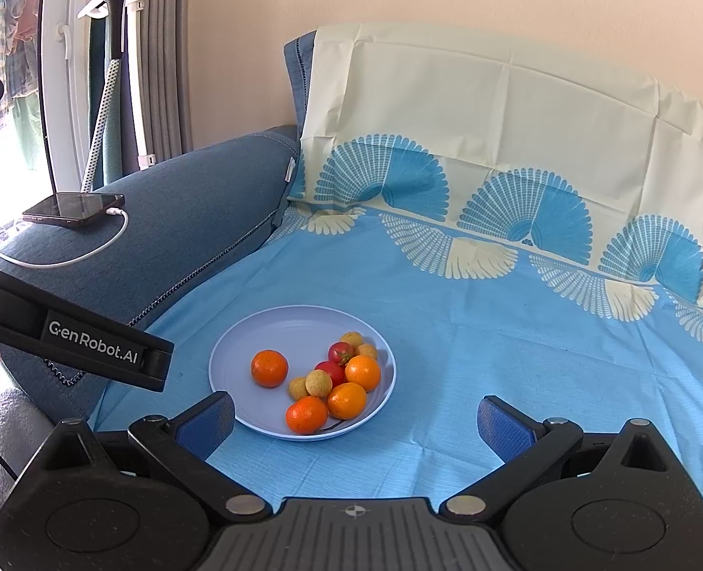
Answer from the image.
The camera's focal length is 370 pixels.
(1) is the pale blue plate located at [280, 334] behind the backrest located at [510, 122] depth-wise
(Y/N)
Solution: N
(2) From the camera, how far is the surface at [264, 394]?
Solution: 35.9 cm
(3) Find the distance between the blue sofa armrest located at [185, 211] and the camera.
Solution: 46.7 cm
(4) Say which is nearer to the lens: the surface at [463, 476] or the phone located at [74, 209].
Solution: The surface at [463, 476]
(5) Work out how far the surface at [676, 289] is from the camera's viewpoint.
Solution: 54.7 cm
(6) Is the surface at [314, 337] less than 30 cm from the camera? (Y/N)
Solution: N
